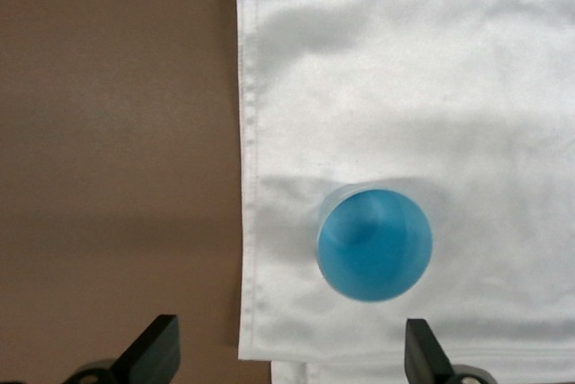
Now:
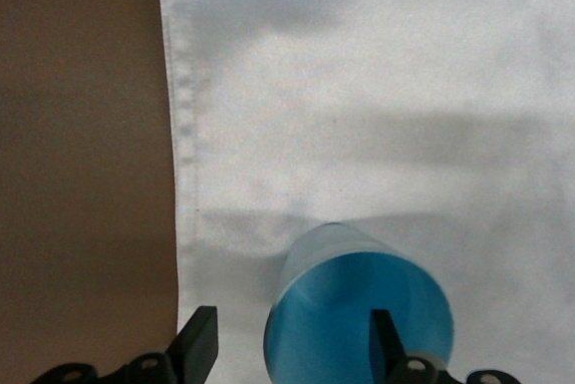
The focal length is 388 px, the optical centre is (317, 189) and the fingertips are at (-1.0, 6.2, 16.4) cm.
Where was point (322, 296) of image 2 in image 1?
[346, 237]
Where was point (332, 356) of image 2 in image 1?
[355, 270]
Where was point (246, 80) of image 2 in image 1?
[291, 85]
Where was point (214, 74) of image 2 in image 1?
[269, 82]
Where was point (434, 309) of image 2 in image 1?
[421, 239]
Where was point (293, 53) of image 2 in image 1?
[323, 66]
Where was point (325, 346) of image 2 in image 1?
[350, 265]
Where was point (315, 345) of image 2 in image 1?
[343, 264]
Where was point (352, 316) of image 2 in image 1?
[367, 249]
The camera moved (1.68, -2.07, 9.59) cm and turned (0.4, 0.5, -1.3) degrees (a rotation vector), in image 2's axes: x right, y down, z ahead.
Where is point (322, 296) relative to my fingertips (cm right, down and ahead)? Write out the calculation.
Same point in image 1: (346, 237)
Lens distortion: small
With the camera's turn undone = (346, 237) rotated by (-0.4, -0.5, 1.3) degrees = (341, 240)
Parallax in y = 240 − 296 = -56 px
Pixels from centre = 240 − 189 = 51 px
Depth = (focal length × move down − pixels from centre × move ahead) ÷ parallax = (388 × (-2.07) − 51 × 9.59) ÷ (-56) = (-803.16 − 489.09) ÷ (-56) = -1292.25 ÷ (-56) = 23.1 cm
Right of the camera = (x − centre x) × depth ÷ focal length = (322 − 317) × 23.1 ÷ 388 = 0.3 cm
Down from the camera = (y − centre y) × depth ÷ focal length = (296 − 189) × 23.1 ÷ 388 = 6.4 cm
From the fingertips = (right, down, depth) − fingertips = (0.3, 6.4, 23.1) − (-1.0, 6.2, 16.4) = (1.3, 0.2, 6.7) cm
Between the fingers? no
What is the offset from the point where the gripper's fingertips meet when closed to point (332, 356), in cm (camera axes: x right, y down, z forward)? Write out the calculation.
Same point in image 1: (355, 270)
Lens distortion: small
With the camera's turn undone = (355, 270) rotated by (-0.4, -0.5, 1.3) degrees = (350, 274)
Parallax in y = 274 − 356 = -82 px
Pixels from centre = 274 − 189 = 85 px
Depth = (focal length × move down − pixels from centre × move ahead) ÷ parallax = (388 × (-2.07) − 85 × 9.59) ÷ (-82) = (-803.16 − 815.15) ÷ (-82) = -1618.31 ÷ (-82) = 19.7 cm
Right of the camera = (x − centre x) × depth ÷ focal length = (332 − 317) × 19.7 ÷ 388 = 0.8 cm
Down from the camera = (y − centre y) × depth ÷ focal length = (356 − 189) × 19.7 ÷ 388 = 8.5 cm
From the fingertips = (right, down, depth) − fingertips = (0.8, 8.5, 19.7) − (-1.0, 6.2, 16.4) = (1.8, 2.3, 3.3) cm
Between the fingers? no
